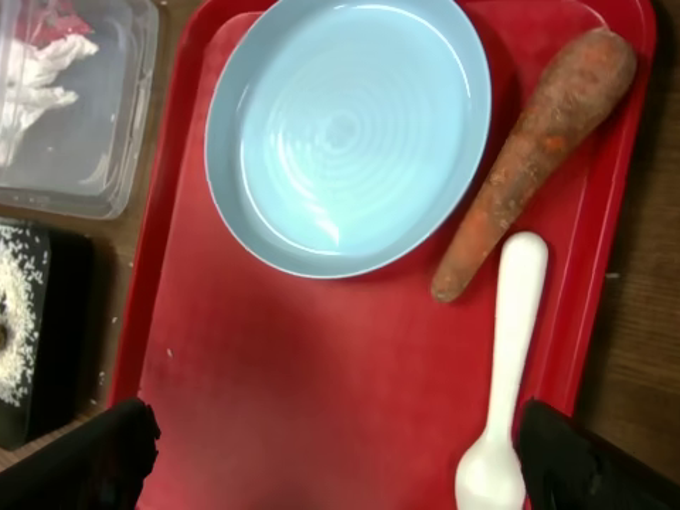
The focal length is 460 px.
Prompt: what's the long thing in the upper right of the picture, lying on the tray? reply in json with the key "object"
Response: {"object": "carrot"}

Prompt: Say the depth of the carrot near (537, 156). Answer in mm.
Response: 212 mm

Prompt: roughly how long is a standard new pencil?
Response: a standard new pencil is about 19 cm (7.5 inches) long.

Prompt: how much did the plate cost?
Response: i can't tell what the plate cost from a photo.

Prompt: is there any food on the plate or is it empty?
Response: the plate is empty.

